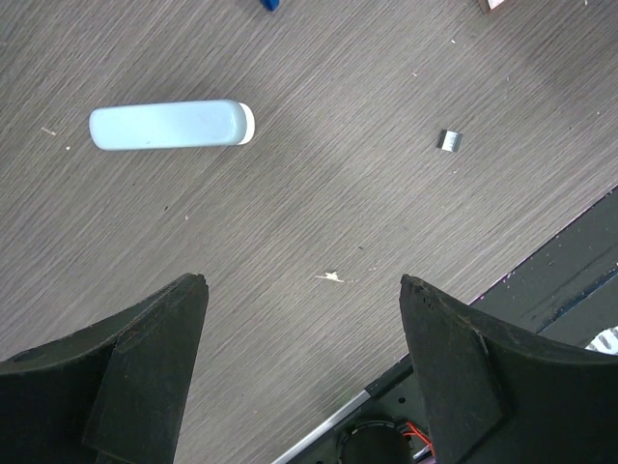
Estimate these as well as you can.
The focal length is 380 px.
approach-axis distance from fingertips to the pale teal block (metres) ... 0.123
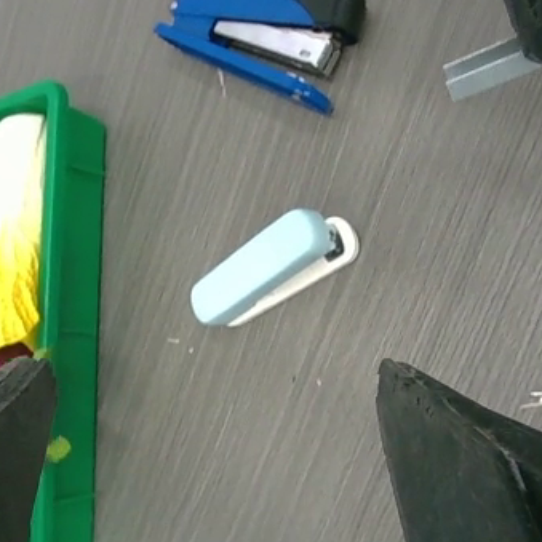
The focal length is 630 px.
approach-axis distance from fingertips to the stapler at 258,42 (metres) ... 0.293
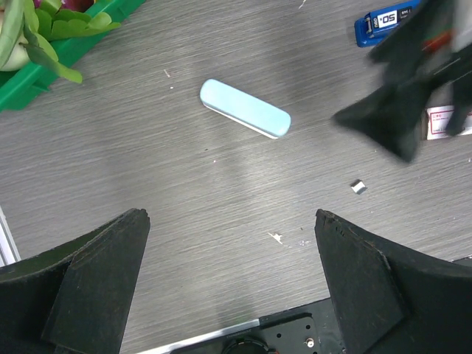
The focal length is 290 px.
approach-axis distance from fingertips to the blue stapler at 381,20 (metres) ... 0.252
